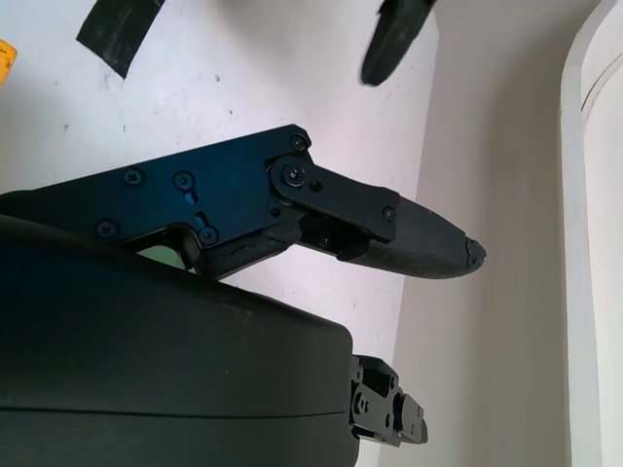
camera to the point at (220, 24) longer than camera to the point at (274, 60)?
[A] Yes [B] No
B
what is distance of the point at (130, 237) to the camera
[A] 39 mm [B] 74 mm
B
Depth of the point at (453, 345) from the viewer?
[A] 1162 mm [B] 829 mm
B
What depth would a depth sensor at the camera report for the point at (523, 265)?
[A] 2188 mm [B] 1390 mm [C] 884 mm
C
